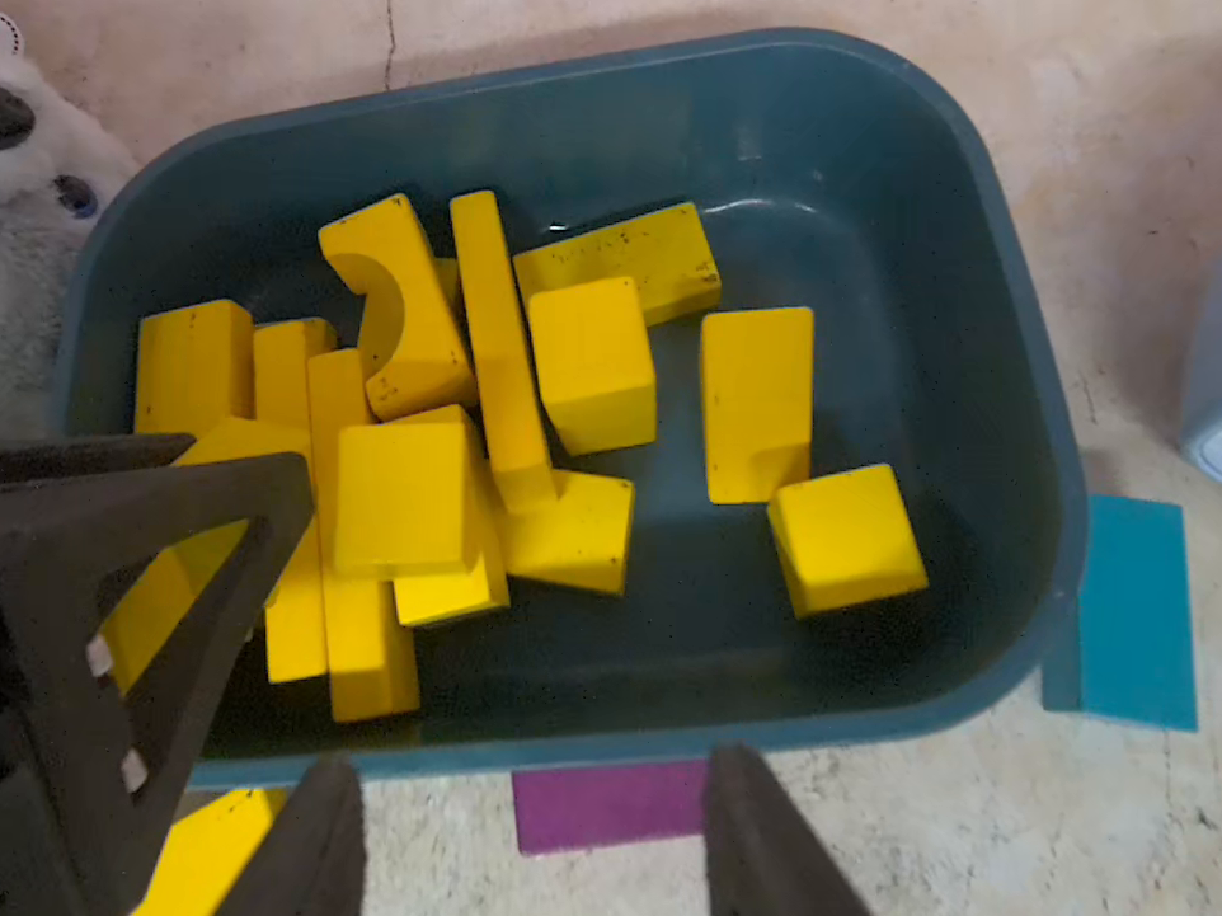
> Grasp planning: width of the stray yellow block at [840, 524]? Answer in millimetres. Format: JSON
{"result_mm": 33}
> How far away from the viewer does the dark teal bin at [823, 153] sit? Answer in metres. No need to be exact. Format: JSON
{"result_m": 0.26}
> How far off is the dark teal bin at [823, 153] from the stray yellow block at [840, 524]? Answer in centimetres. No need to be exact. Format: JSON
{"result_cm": 11}
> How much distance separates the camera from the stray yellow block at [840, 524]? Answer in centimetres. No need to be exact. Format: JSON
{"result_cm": 22}
